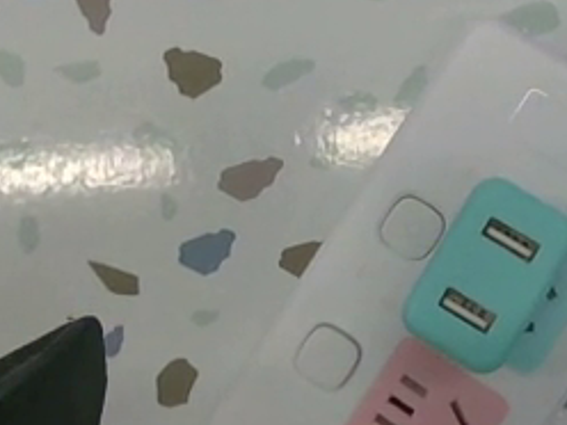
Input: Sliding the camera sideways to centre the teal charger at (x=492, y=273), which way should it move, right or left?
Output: right
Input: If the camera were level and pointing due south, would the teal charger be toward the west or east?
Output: west
